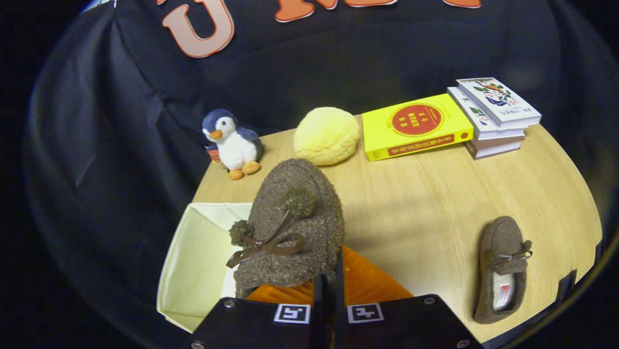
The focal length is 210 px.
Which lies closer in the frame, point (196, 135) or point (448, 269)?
point (448, 269)

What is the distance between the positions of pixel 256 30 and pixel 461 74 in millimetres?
670

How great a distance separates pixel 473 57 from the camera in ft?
1.357

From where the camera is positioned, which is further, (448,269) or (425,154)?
(425,154)

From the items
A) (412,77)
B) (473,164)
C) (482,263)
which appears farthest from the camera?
(412,77)

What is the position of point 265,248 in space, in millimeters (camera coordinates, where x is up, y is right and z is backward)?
(-52, -27, -121)

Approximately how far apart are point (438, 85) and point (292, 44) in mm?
489

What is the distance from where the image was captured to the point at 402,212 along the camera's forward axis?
381mm

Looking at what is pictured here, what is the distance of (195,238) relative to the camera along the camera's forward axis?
0.336 meters

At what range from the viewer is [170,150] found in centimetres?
80.6

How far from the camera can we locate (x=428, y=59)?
47.5 cm

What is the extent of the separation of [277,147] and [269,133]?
22.2cm

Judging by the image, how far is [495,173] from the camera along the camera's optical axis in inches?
13.23

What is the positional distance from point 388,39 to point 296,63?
0.967ft

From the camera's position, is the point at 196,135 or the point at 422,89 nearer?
the point at 422,89

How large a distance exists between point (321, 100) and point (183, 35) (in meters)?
0.605

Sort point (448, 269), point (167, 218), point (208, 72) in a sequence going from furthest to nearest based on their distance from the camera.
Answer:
point (167, 218) > point (208, 72) > point (448, 269)

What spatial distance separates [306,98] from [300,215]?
64.4 cm

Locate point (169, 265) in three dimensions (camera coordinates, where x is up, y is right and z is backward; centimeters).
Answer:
(-17.5, -23.6, -26.3)

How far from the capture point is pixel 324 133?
1.512 feet

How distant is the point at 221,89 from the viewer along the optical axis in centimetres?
70.8

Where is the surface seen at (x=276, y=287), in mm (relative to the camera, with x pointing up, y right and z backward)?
(-68, -19, -96)

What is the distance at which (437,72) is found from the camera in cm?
50.1
